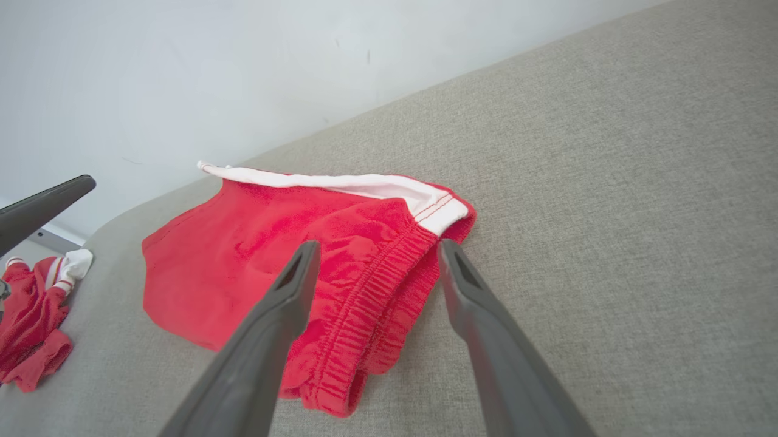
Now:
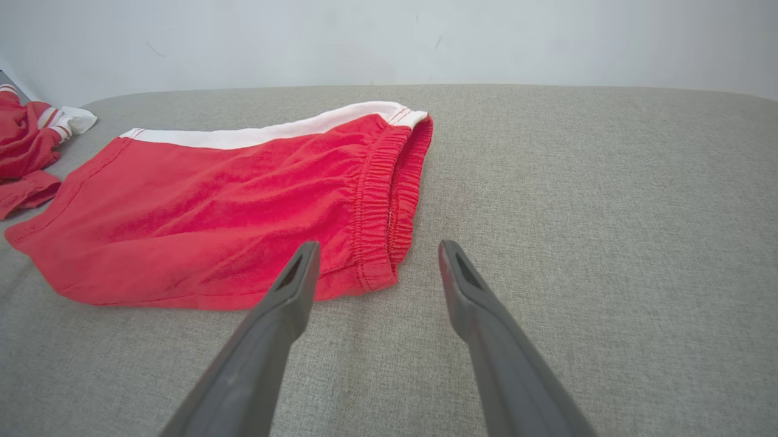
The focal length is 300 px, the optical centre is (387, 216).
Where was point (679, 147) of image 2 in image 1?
[644, 111]
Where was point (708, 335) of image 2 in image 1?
[704, 406]
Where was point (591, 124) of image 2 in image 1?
[530, 114]
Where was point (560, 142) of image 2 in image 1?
[494, 156]
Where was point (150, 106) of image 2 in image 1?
[131, 229]
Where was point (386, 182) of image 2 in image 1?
hidden
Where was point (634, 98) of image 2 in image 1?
[582, 52]
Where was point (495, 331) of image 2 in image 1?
on the gripper
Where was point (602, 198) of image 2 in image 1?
[547, 227]
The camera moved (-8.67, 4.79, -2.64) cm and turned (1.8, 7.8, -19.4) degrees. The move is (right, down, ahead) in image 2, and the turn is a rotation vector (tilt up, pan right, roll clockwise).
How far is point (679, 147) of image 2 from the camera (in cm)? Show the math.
Match in image 1: (644, 111)
Lens distortion: too large to triangulate
Depth by eye: about 22.8 cm
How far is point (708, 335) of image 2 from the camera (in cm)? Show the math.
Match in image 1: (704, 406)
Lens distortion: too large to triangulate
Depth by eye: about 13.9 cm
